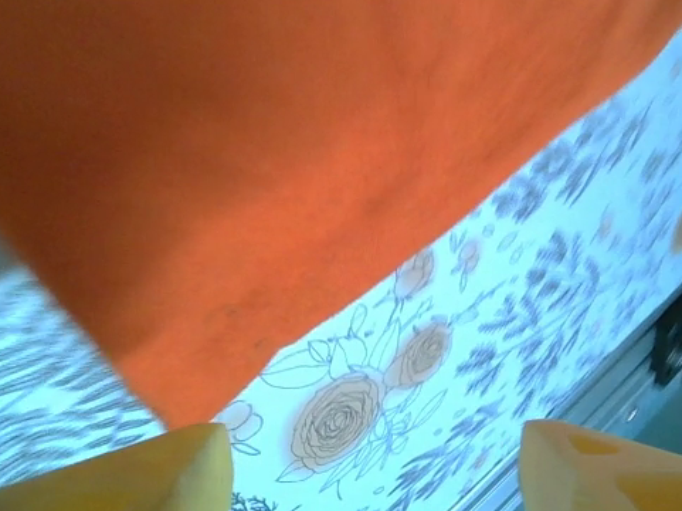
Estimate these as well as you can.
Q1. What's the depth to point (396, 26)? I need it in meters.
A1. Approximately 0.125m

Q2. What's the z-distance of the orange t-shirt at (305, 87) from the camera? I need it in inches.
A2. Approximately 4.6in

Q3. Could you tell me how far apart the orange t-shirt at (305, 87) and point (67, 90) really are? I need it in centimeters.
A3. Approximately 4.6cm

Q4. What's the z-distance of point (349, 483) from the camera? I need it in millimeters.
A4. Approximately 212mm

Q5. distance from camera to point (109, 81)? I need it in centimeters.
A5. Approximately 9.9cm

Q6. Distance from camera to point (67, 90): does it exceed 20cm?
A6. No

